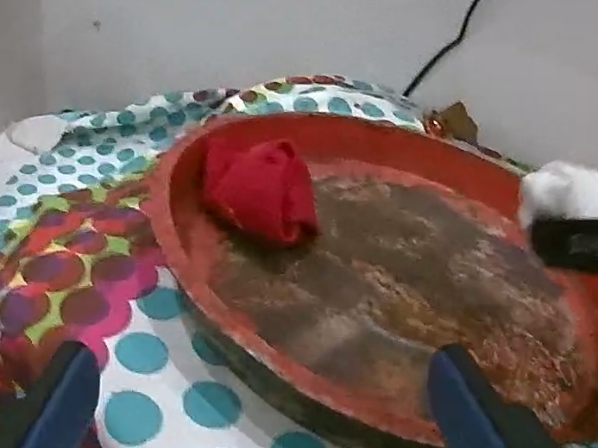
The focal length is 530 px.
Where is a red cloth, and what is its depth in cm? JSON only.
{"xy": [258, 191], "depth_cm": 29.2}
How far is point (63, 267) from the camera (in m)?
0.262
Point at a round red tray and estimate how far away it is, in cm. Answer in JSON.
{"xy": [421, 258], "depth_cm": 34.0}
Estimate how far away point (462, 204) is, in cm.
42.5
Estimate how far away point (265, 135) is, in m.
0.402
